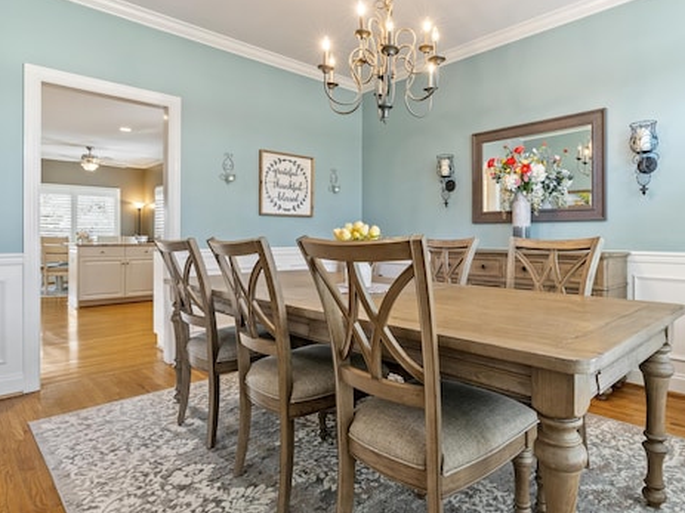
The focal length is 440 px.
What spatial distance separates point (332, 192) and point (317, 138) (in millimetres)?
575

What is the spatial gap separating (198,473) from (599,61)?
348 cm

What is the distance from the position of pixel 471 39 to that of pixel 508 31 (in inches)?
12.1

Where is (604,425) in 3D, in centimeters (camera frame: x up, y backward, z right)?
(-90, -228, 141)

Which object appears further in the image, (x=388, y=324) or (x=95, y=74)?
(x=95, y=74)

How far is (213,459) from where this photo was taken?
2.08 metres

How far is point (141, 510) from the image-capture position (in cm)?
172

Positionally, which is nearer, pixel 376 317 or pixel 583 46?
pixel 376 317

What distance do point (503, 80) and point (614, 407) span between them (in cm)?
256

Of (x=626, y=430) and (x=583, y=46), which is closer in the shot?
(x=626, y=430)

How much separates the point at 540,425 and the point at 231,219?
3.30m

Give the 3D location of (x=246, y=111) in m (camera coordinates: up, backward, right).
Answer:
(1.31, -3.98, -0.85)

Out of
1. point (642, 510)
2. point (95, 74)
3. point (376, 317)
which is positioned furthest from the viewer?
point (95, 74)

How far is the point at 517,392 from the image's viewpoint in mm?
1079

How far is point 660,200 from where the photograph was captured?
8.79ft

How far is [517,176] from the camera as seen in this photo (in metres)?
3.05

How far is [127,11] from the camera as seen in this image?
329 cm

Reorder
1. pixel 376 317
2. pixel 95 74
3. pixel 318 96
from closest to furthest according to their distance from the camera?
1. pixel 376 317
2. pixel 95 74
3. pixel 318 96

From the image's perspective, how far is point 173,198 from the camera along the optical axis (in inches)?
142

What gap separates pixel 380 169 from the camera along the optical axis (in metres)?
4.58

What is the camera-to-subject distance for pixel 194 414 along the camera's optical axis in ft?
8.60

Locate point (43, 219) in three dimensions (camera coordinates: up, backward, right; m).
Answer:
(0.73, -8.79, -5.61)

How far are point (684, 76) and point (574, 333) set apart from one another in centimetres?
245
